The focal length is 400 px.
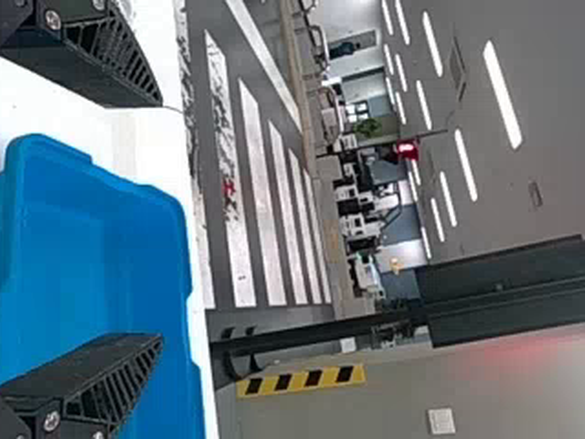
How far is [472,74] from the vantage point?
5.183 metres

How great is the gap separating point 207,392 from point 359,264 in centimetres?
769.6

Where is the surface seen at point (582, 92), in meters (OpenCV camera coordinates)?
(2.183, -0.959, 2.875)

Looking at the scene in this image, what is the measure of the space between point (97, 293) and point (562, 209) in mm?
4126

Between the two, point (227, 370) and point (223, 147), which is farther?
point (223, 147)

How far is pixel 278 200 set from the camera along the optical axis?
4.480 meters

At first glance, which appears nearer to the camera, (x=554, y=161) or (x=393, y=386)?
(x=393, y=386)

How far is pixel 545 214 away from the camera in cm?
391.7

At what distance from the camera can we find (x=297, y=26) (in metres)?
7.453

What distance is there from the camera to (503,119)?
4.479 meters

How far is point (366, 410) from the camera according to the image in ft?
7.369

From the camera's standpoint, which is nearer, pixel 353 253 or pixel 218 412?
pixel 218 412

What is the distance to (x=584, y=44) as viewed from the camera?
2.749 metres

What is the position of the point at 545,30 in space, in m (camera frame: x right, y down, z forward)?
(2.115, -1.583, 3.198)

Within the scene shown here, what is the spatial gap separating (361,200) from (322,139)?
141.6cm

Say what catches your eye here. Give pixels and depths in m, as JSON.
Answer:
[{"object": "bin", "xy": [70, 273], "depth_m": 0.417}]

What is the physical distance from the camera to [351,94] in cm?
815.2

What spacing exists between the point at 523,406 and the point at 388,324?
42.47 inches
